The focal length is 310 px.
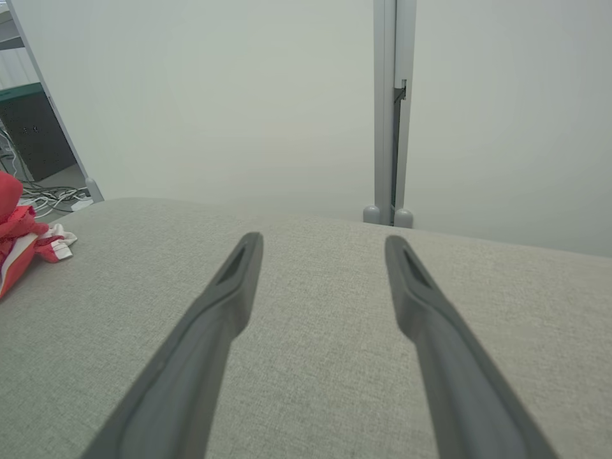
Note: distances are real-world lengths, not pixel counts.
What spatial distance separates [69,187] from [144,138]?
1215 millimetres

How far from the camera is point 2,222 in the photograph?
355 millimetres

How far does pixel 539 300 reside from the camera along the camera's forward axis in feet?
0.823

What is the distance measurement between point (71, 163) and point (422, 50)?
230.7 centimetres

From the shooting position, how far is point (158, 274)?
0.345 m

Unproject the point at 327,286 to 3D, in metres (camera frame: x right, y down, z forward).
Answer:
(0.021, 0.053, 0.294)

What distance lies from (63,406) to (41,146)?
86.88 inches

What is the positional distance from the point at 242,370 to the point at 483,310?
0.196 metres

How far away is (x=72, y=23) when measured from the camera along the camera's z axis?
2.514 feet

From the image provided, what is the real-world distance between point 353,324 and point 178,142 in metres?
0.750

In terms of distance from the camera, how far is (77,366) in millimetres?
253

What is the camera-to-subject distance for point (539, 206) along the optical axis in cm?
53.1

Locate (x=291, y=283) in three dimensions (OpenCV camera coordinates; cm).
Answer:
(-1.4, 5.1, 30.3)

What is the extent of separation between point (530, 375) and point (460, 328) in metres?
0.185

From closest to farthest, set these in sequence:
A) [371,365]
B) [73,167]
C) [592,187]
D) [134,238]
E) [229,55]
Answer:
[371,365] < [134,238] < [592,187] < [229,55] < [73,167]

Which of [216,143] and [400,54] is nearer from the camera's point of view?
[400,54]

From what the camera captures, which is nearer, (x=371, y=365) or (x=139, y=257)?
(x=371, y=365)

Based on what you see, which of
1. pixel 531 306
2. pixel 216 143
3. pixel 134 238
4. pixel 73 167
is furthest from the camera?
pixel 73 167

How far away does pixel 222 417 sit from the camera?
7.95 inches

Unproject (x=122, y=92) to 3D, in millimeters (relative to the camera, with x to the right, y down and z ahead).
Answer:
(-474, -355, 816)

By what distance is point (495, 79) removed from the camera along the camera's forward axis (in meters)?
0.463

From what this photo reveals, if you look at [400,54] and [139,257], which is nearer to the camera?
[139,257]

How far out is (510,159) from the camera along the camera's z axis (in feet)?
1.681
